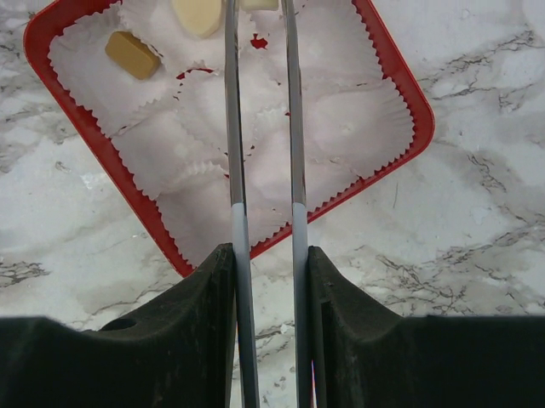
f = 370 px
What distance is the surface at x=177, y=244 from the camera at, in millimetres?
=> 252 mm or so.
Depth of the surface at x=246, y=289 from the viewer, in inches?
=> The surface at x=246, y=289 sits about 5.1 in away.
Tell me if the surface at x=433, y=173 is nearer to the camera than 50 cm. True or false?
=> true
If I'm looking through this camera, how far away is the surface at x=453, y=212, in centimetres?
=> Somewhere near 28.2 cm.
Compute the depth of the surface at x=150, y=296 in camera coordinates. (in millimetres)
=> Close to 293 mm.
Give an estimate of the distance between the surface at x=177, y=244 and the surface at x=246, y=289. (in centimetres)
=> roughly 13.5 cm
